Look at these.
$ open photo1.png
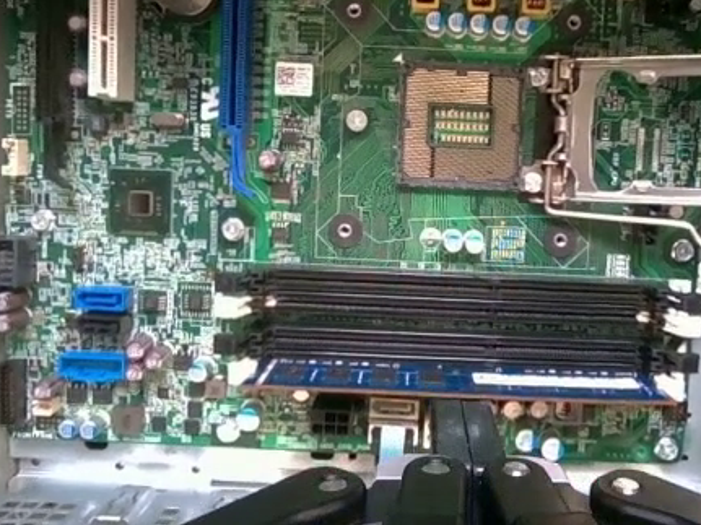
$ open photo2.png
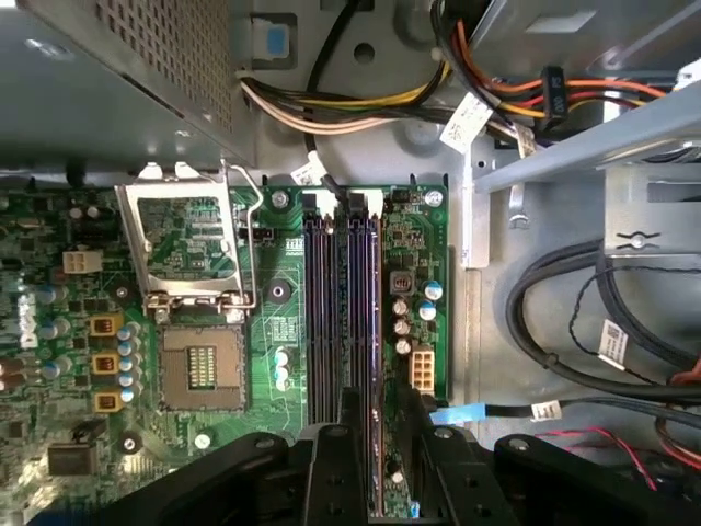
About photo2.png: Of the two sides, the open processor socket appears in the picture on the left.
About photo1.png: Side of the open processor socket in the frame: right.
